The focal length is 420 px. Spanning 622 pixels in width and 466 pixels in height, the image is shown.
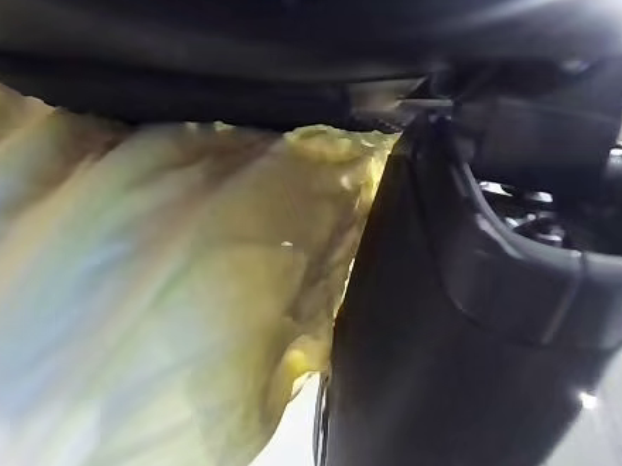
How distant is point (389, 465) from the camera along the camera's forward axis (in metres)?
0.068

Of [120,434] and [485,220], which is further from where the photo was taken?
[120,434]

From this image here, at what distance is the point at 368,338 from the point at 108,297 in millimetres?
51

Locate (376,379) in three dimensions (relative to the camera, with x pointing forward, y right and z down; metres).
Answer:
(0.064, 0.010, 0.022)

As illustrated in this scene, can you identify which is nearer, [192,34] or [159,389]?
[192,34]

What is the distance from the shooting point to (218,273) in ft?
0.280

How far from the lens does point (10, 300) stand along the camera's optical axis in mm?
77

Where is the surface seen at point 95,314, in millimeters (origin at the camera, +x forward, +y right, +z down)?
(80, -42, 16)

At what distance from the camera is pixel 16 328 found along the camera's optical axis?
0.077m

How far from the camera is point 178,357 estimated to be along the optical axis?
0.083 m

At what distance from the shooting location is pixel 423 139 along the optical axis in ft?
0.182

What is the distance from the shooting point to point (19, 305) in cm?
7.7

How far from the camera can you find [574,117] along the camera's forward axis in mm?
51

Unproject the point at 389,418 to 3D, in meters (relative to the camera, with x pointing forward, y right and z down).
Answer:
(0.064, 0.012, 0.028)

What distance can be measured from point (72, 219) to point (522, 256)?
0.076 metres

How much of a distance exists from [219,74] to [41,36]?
2.3 cm

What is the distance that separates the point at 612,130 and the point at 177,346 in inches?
3.12

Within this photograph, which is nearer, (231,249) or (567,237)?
(567,237)

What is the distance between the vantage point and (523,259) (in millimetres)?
46

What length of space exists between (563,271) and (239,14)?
0.150 ft
